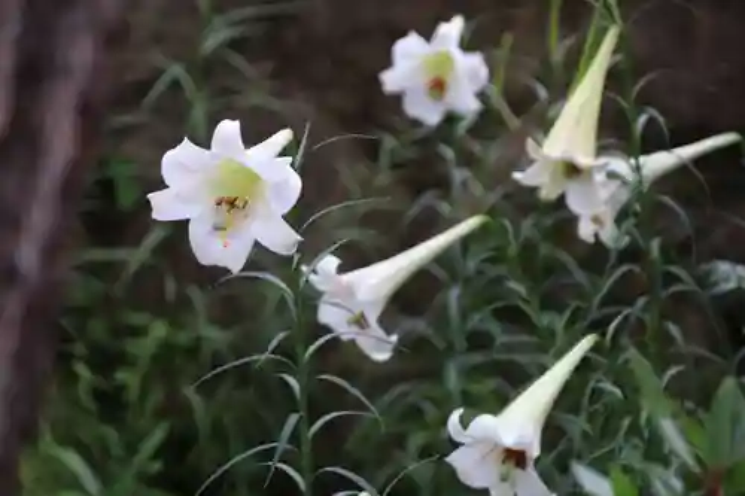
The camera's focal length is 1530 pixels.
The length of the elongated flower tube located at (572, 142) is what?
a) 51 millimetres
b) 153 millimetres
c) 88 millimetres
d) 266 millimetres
b)
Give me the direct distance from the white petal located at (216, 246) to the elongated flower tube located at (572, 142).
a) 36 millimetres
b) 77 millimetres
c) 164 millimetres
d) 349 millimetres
d)
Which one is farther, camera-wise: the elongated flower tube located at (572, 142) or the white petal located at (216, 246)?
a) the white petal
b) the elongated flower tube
b)
